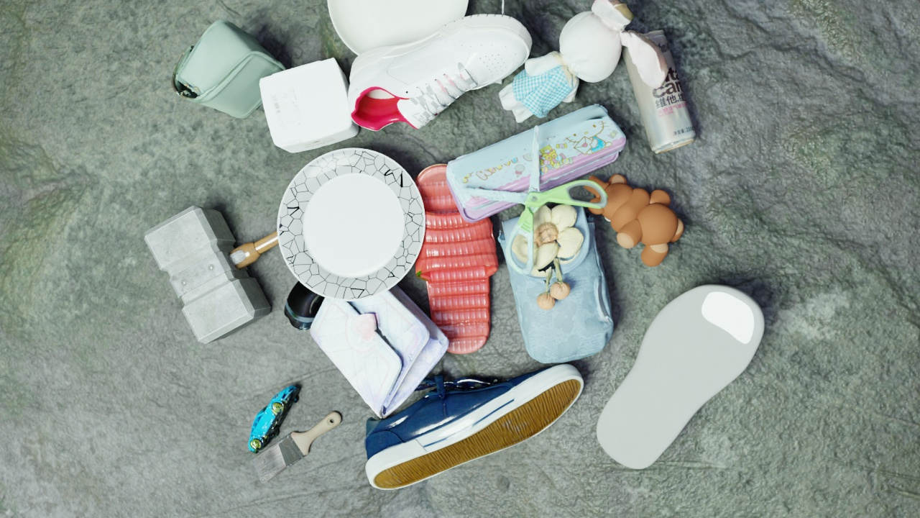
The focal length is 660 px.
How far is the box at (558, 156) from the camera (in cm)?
79.0
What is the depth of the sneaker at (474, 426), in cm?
84.2
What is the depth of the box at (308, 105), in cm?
86.6
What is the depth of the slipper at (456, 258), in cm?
82.5
